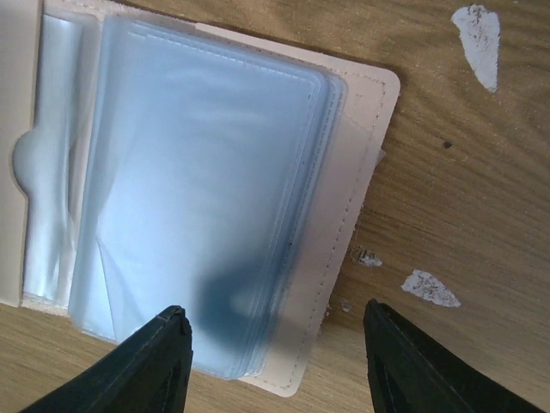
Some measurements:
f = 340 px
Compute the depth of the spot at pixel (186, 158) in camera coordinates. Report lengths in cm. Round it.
9 cm
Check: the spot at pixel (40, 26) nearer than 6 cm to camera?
no
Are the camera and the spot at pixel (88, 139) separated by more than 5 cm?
yes
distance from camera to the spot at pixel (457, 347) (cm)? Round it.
11 cm
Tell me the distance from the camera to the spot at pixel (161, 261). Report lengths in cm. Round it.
10 cm
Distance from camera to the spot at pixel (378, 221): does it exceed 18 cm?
no
